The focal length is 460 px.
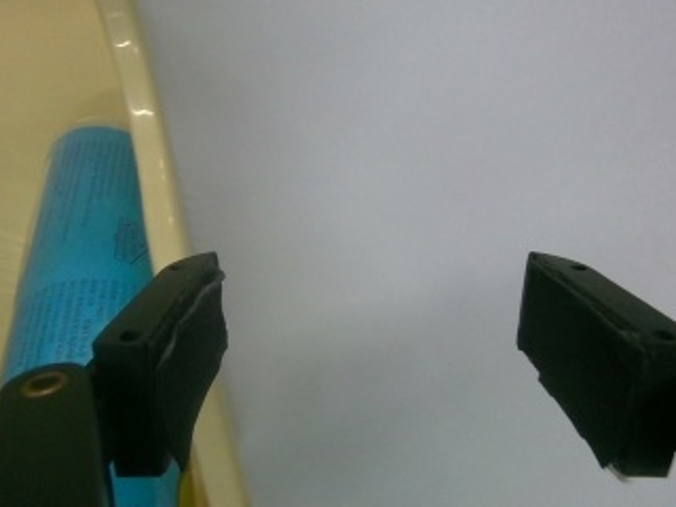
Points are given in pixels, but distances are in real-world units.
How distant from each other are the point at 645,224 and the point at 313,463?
296 mm

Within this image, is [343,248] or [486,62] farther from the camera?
[486,62]

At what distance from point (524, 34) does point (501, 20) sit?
21 mm

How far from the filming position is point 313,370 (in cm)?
29.3

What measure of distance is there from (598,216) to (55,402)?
0.37m

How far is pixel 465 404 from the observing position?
1.023 ft

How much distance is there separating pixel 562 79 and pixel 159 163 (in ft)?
1.03

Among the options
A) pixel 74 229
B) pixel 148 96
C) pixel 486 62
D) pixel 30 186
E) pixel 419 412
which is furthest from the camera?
pixel 486 62

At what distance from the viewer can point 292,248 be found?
296 mm

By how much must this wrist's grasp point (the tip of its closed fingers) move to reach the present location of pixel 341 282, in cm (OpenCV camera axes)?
(-0.5, 1.1, 18.7)

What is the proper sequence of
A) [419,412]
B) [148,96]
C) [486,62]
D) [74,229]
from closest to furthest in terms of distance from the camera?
[148,96] → [74,229] → [419,412] → [486,62]

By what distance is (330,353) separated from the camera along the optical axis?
0.972 feet

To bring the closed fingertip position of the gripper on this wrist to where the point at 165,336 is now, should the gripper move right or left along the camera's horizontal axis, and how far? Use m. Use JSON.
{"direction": "left", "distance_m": 0.034}

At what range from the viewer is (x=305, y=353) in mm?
293

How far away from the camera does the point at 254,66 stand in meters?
0.30

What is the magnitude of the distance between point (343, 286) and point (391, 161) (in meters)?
0.09

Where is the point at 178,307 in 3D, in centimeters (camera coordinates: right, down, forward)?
(-2.8, 0.9, 7.8)

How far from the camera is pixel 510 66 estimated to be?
1.099 feet

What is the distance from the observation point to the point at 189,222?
0.935 ft

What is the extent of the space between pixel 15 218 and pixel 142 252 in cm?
14.3

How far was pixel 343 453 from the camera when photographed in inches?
11.57

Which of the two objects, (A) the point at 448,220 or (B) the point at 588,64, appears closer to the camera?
(A) the point at 448,220

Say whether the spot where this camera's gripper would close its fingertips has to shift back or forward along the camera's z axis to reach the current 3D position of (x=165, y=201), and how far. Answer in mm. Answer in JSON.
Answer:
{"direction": "forward", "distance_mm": 29}

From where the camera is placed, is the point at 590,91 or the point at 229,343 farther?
the point at 590,91

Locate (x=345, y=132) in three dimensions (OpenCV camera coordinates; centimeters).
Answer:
(0.5, -8.1, 30.8)

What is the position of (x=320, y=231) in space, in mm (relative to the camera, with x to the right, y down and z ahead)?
(-12, -15, 300)

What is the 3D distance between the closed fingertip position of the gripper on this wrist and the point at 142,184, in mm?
80
